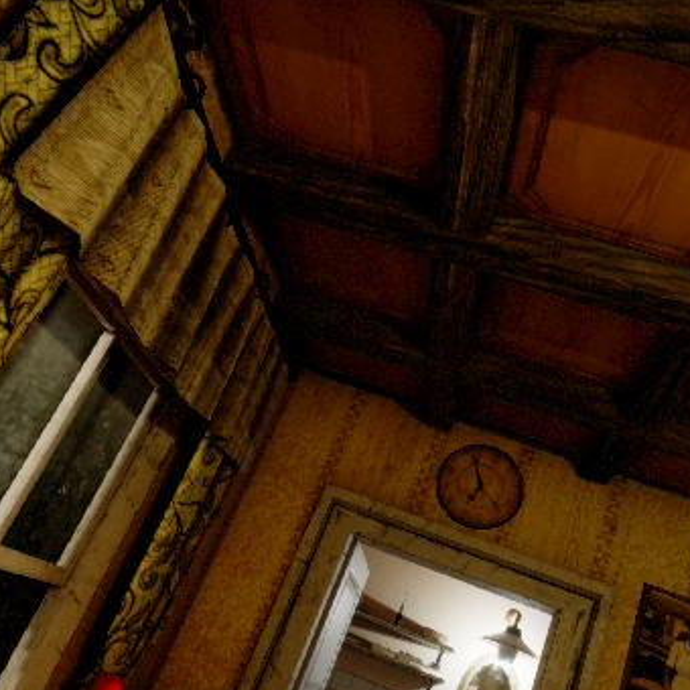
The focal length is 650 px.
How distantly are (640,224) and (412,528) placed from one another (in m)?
1.88

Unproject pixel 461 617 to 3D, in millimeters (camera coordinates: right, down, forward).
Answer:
(1030, 2410, 5370)

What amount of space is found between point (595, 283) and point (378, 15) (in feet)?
3.09

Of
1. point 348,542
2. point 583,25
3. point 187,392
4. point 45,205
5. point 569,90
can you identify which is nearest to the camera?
point 45,205

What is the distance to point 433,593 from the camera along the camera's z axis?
5.50m

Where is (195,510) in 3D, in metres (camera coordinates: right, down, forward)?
(-0.54, 0.62, 2.36)

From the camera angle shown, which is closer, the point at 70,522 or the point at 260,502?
the point at 70,522

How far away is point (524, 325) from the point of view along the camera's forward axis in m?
2.53

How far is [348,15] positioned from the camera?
1.74 meters

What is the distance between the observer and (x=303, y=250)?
2728 millimetres

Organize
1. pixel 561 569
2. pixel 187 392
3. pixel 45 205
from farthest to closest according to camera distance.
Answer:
pixel 561 569, pixel 187 392, pixel 45 205

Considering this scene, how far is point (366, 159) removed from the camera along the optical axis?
7.00 feet

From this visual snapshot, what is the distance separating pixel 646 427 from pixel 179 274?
75.5 inches

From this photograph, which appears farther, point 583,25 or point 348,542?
point 348,542

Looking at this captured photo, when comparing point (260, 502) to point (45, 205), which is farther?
point (260, 502)

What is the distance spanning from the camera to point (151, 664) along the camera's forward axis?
284 centimetres

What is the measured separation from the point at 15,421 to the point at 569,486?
2.57m

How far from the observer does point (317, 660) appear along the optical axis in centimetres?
327

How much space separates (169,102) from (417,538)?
91.7 inches

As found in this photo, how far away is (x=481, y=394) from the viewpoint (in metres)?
3.17

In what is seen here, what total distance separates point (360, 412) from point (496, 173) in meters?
1.95

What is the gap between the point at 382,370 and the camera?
3.38 meters

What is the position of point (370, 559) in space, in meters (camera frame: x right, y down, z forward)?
(0.24, 1.97, 5.70)
